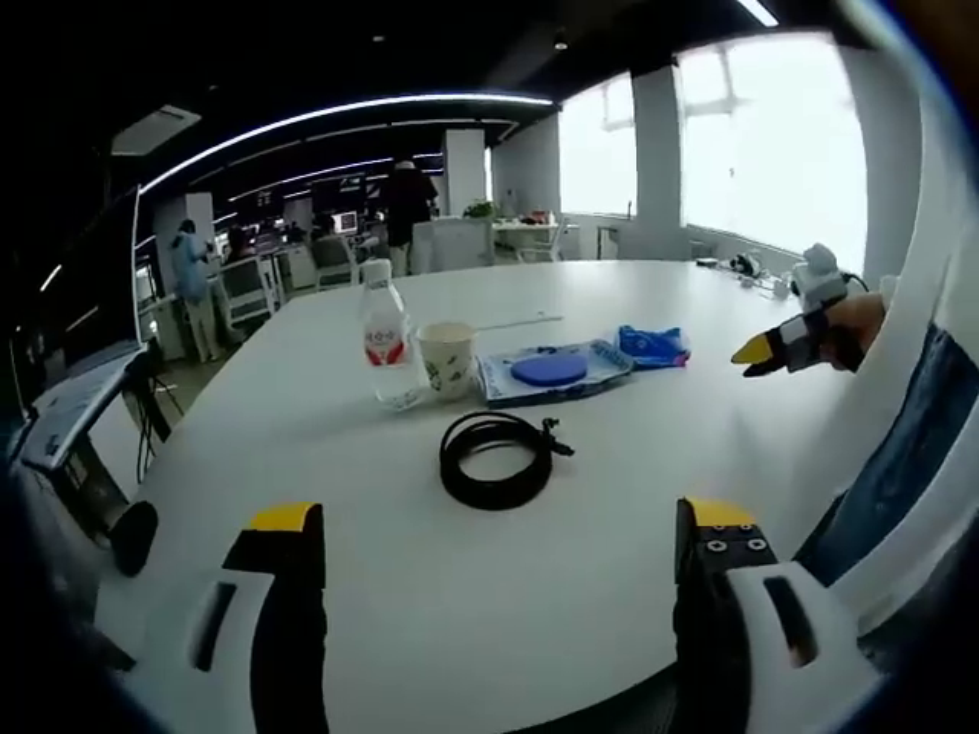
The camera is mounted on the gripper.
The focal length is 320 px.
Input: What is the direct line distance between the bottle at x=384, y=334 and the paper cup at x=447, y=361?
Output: approximately 79 mm
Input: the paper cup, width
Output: approximately 57 mm
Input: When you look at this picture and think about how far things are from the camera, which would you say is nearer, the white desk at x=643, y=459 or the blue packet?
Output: the white desk
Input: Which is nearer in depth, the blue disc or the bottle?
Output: the bottle
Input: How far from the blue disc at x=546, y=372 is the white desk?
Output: approximately 180 mm
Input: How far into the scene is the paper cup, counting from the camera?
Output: approximately 367 mm
